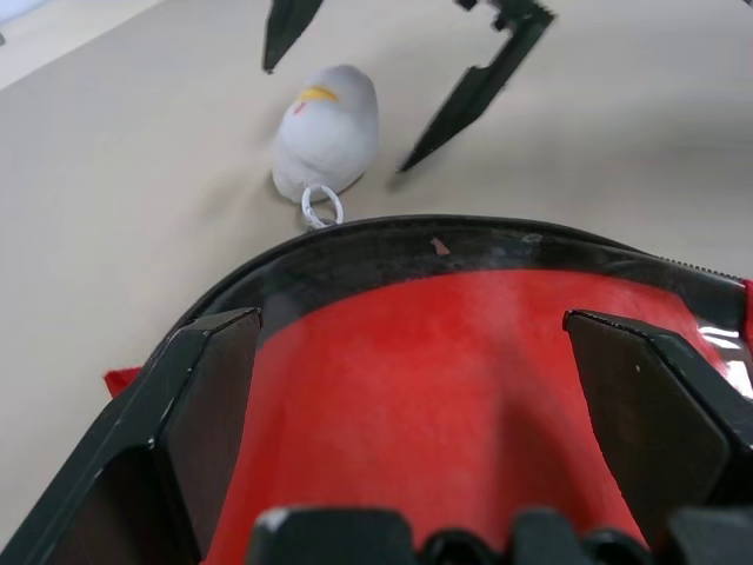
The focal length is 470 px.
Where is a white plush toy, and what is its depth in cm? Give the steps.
Position in the image: (314, 158)
Opposite edges: (288, 108), (366, 167)
Span in pixels = √((366 − 288)² + (167 − 108)²) = 98 px
True span ≈ 4.5 cm
Depth = focal length × true span ÷ span in pixels = 470 × 4.5 ÷ 98 = 21.6 cm
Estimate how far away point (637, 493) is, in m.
0.076
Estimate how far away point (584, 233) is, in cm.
15.7
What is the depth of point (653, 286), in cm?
14.6
